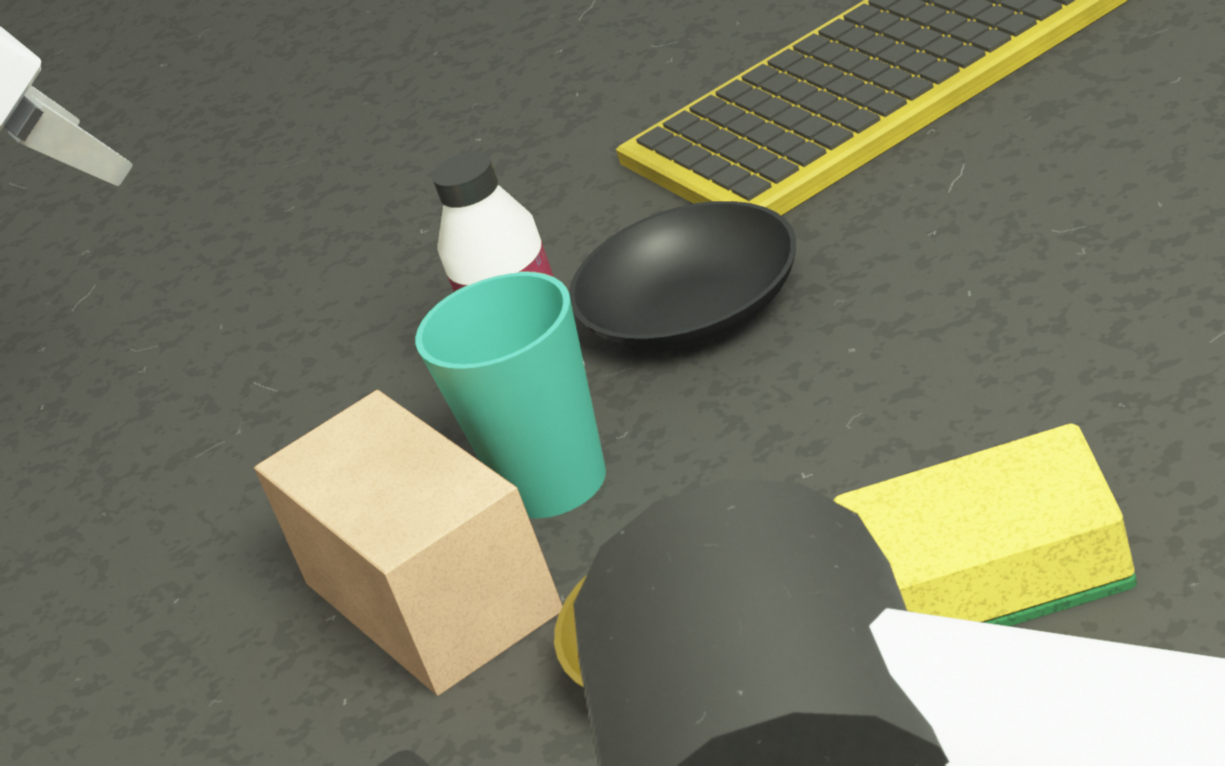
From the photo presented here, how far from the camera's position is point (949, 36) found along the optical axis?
149.1 cm

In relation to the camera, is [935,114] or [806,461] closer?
[806,461]

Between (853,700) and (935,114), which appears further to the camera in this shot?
(935,114)

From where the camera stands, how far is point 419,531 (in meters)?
1.15

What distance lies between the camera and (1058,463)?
3.657 feet

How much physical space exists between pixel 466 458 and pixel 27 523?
0.31 meters

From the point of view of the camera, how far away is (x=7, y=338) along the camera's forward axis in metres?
1.55

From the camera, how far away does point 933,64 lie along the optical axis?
1.47m

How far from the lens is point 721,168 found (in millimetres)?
1439

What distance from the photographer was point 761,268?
136.4 cm

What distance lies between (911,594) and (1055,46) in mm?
496

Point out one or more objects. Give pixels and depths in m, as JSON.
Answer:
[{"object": "sponge", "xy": [1002, 531], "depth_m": 1.089}, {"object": "bowl", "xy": [684, 275], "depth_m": 1.386}]

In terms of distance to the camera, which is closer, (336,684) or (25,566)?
(336,684)

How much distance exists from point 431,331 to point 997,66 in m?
0.40

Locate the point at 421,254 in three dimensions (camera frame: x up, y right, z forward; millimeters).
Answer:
(73, -108, 1490)

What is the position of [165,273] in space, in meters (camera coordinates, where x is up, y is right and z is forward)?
(0.065, -0.264, 1.557)

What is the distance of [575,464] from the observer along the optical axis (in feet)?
4.07

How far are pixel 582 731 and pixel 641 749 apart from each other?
43.4cm
